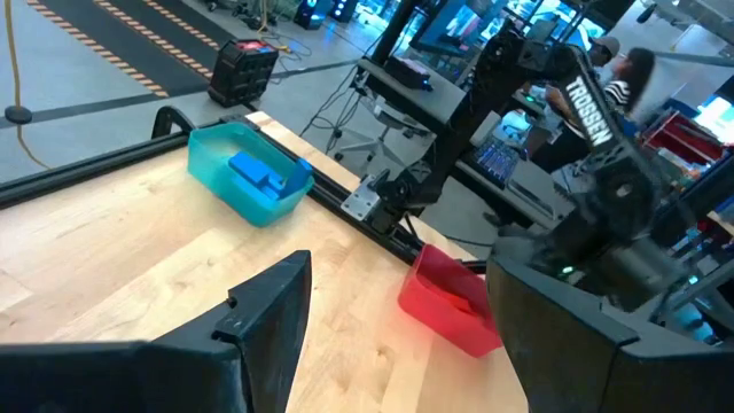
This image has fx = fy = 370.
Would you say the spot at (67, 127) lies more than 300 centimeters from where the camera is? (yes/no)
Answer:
No
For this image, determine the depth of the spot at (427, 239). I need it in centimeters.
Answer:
83.0
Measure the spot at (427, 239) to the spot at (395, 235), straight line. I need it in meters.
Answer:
0.110
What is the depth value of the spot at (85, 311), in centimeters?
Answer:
38.5
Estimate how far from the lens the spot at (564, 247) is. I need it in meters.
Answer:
0.452
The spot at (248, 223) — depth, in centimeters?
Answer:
60.1
